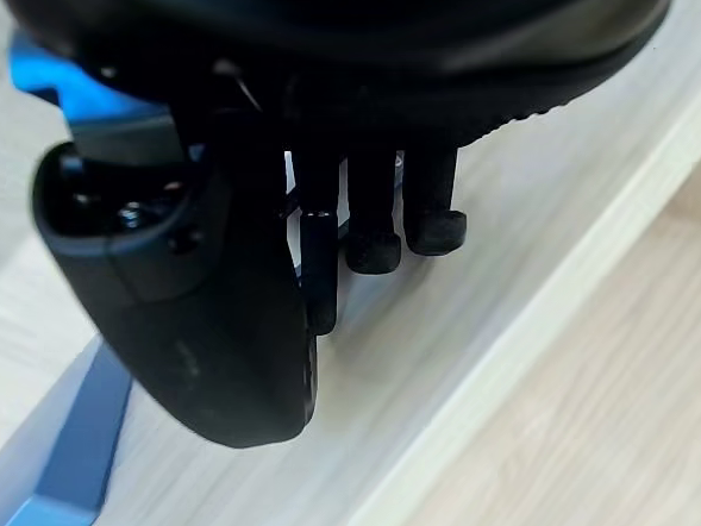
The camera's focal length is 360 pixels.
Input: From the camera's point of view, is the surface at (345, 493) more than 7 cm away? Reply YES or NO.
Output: YES
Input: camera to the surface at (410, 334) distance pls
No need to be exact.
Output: Roughly 11 cm
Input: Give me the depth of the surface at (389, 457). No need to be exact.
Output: Roughly 10 cm
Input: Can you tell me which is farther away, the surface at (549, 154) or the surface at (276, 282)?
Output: The surface at (549, 154)
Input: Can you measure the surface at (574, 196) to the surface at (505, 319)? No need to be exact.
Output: Roughly 4 cm
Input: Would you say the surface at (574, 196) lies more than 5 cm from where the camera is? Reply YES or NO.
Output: YES
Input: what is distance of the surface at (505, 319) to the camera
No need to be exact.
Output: Roughly 10 cm
